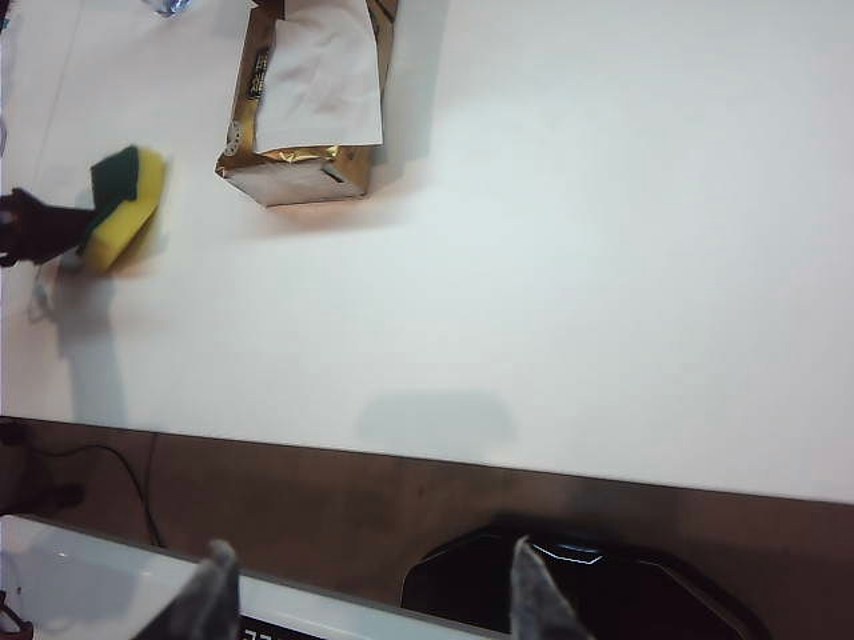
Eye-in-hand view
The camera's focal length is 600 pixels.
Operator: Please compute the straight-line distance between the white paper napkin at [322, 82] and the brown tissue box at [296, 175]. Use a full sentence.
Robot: The Euclidean distance from the white paper napkin at [322, 82] to the brown tissue box at [296, 175] measures 6.2 cm.
